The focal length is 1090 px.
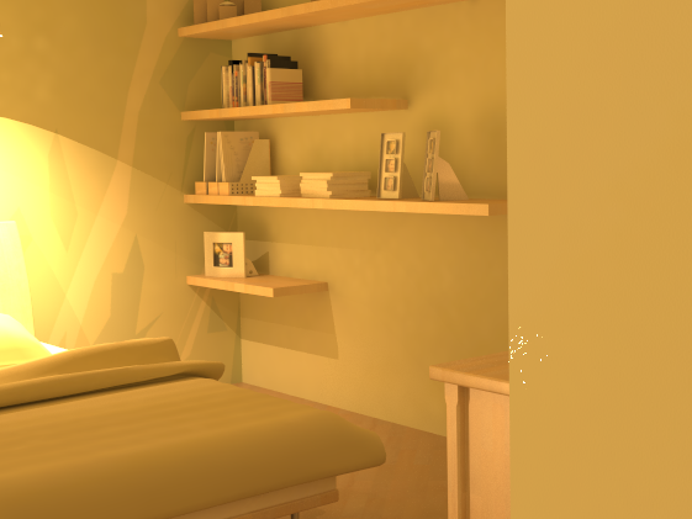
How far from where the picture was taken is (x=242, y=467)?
2.86 m

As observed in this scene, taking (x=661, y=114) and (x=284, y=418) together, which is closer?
(x=661, y=114)

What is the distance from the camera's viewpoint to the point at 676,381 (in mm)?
1165

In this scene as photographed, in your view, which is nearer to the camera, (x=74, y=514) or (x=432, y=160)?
(x=74, y=514)

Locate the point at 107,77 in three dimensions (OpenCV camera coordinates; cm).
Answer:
(-110, -84, 510)

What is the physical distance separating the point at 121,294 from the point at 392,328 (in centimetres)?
137

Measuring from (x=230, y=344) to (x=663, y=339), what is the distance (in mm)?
4530

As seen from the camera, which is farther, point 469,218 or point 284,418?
point 469,218

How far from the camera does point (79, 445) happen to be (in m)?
2.84

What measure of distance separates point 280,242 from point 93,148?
0.97m

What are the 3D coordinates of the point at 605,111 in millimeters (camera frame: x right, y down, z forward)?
(290, -166, 1212)

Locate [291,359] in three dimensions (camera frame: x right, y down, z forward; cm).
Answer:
(-26, 48, 529)

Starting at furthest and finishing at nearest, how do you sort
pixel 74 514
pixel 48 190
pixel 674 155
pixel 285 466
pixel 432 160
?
pixel 48 190
pixel 432 160
pixel 285 466
pixel 74 514
pixel 674 155

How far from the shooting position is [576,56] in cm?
124

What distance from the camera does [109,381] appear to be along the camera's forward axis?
348 cm

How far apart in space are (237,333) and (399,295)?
4.22 feet

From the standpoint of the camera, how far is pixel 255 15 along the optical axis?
4770 millimetres

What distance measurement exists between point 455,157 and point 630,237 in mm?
3108

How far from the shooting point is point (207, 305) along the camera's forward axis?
217 inches

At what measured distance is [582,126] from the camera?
1.24 metres

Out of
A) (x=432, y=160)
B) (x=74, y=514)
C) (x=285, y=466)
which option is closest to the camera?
(x=74, y=514)

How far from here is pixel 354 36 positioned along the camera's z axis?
4.72 m

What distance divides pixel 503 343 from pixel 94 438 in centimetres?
178
